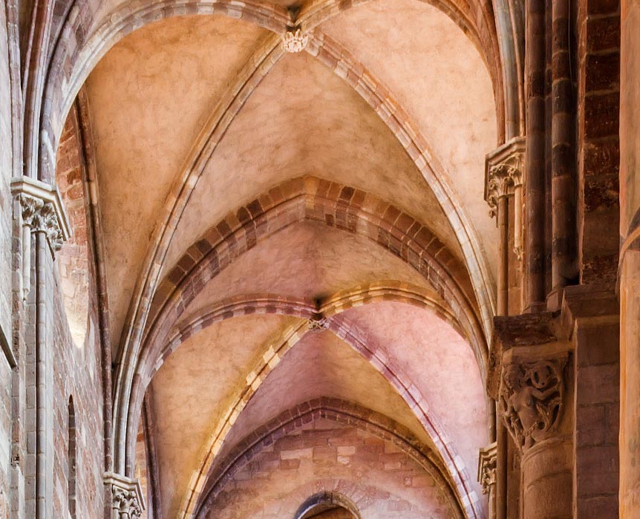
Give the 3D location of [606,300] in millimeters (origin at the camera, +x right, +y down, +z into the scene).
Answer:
(1315, 188, 8183)

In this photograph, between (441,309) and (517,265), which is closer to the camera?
(517,265)

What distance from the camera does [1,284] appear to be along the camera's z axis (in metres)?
12.2

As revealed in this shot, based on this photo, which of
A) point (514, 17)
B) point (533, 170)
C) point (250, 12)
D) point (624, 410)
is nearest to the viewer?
point (624, 410)

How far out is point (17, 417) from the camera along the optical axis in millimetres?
12164

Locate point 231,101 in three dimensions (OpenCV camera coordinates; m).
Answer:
(-0.87, -1.56, 17.52)

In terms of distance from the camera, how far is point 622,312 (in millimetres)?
5705

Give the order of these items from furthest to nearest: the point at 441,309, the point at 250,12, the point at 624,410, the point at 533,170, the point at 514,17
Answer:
the point at 441,309 → the point at 250,12 → the point at 514,17 → the point at 533,170 → the point at 624,410

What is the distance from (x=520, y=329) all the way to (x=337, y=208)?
10.7m

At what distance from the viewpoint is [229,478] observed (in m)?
23.2

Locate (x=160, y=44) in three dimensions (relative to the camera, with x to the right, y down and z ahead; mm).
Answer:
(-1517, -2034, 16845)

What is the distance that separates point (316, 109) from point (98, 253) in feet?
8.94

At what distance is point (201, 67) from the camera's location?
17.2 meters

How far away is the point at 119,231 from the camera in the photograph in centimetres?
1788

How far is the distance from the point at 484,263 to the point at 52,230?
5.63 meters

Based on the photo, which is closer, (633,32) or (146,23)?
(633,32)

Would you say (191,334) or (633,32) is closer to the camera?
(633,32)

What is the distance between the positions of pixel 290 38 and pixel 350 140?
6.67 ft

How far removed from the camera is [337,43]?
1729 cm

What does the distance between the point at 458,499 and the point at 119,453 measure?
5.99 m

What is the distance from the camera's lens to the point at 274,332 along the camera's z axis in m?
21.8

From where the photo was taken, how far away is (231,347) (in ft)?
71.3

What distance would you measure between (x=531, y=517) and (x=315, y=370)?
46.3ft
